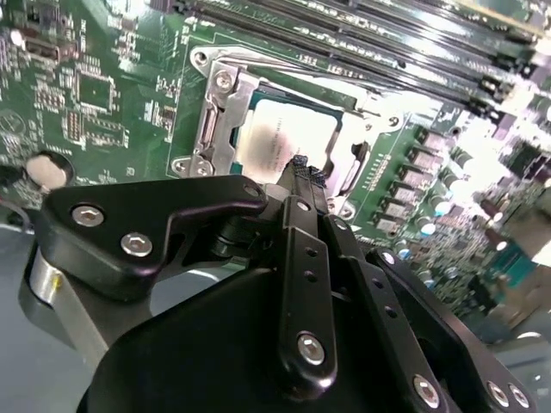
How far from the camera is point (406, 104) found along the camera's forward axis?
0.522 ft

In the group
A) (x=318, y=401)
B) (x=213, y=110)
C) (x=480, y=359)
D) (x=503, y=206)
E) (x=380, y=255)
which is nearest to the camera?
(x=318, y=401)

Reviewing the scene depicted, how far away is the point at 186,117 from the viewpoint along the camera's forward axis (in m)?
0.17

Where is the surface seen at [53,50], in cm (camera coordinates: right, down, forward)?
(-9.0, -6.3, 13.8)

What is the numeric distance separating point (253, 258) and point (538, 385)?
0.538 ft

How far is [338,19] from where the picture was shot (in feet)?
0.46

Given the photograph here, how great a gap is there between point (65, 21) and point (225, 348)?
6.05 inches

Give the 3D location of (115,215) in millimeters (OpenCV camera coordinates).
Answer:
(-35, 2, 76)

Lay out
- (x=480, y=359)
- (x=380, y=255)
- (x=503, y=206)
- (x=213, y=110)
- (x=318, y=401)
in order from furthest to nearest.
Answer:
(x=503, y=206)
(x=213, y=110)
(x=380, y=255)
(x=480, y=359)
(x=318, y=401)

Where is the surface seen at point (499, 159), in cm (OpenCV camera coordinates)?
(11.6, -2.3, 17.4)

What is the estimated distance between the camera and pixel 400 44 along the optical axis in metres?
0.14

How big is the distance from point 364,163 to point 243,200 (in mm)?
85

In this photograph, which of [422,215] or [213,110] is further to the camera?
[422,215]

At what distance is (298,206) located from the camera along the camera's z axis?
0.387 feet

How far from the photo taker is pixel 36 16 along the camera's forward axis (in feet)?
0.46

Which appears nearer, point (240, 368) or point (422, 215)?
point (240, 368)

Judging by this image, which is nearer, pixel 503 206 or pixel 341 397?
pixel 341 397

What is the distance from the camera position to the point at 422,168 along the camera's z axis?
0.569 ft

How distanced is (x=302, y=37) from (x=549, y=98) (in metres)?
0.12

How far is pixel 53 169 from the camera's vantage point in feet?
0.57

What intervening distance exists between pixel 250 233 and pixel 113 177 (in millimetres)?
110

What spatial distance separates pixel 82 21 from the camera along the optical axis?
0.14 metres

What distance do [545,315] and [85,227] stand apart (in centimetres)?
22.6
